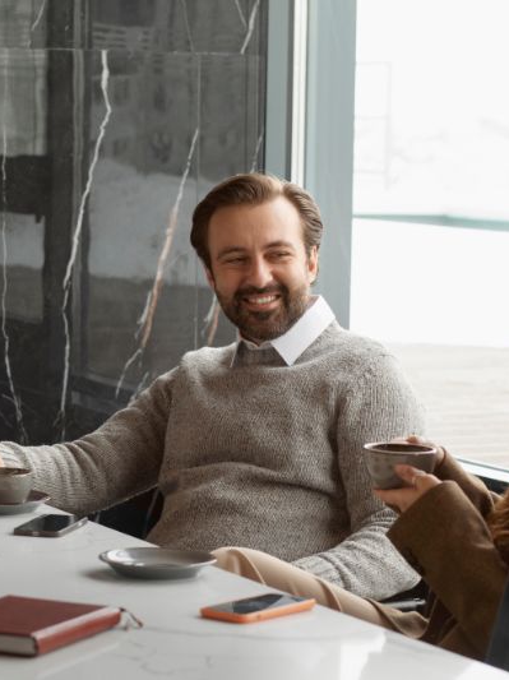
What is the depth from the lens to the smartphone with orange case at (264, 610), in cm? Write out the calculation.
Edge pixels: (209, 620), (310, 599)
True size across the view ≈ 13.1 cm
Apparent size = √((310 − 209)² + (620 − 599)²) = 103 px
Focal length ≈ 2500 px
Distance from the camera = focal length × true size / apparent size = 2500 × 13.1 / 103 = 318.0 cm
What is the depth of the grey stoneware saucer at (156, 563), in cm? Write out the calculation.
Edge pixels: (100, 560), (214, 560)
True size across the view ≈ 16.2 cm
Apparent size = 214 − 100 = 114 px
Distance from the camera = focal length × true size / apparent size = 2500 × 16.2 / 114 = 355.3 cm
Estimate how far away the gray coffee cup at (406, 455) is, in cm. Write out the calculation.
Edge pixels: (365, 463), (438, 460)
True size across the view ≈ 11.3 cm
Apparent size = √((438 − 365)² + (463 − 460)²) = 73 px
Distance from the camera = focal length × true size / apparent size = 2500 × 11.3 / 73 = 387.0 cm
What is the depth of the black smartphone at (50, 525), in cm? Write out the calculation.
Edge pixels: (18, 525), (82, 525)
True size across the view ≈ 10.6 cm
Apparent size = 82 − 18 = 64 px
Distance from the camera = focal length × true size / apparent size = 2500 × 10.6 / 64 = 414.1 cm
